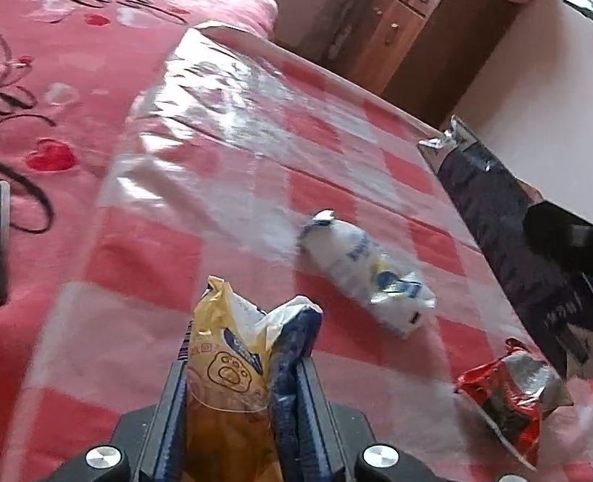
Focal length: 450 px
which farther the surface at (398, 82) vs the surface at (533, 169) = the surface at (398, 82)
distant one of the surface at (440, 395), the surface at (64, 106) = the surface at (64, 106)
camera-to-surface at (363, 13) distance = 2.22 metres
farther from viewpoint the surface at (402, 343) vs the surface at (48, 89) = the surface at (48, 89)
